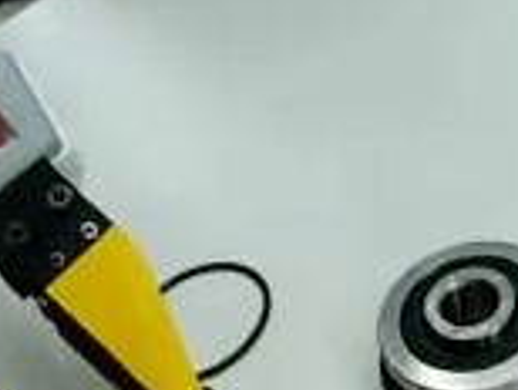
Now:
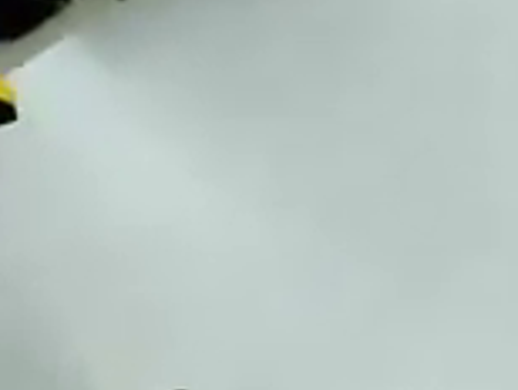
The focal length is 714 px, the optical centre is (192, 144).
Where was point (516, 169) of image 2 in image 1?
[446, 71]
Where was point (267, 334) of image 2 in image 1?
[229, 192]
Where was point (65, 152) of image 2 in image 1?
[72, 69]
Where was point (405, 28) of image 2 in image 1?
out of view
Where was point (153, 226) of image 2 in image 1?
[143, 120]
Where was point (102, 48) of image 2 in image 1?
out of view
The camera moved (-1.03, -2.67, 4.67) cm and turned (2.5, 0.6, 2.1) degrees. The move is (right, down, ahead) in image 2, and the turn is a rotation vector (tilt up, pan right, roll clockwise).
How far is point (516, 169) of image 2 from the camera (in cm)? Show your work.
Same point in image 1: (446, 71)
Lens distortion: too large to triangulate
Depth ≈ 20.3 cm
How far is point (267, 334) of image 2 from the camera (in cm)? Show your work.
Same point in image 1: (229, 192)
Lens distortion: too large to triangulate
Depth ≈ 19.4 cm
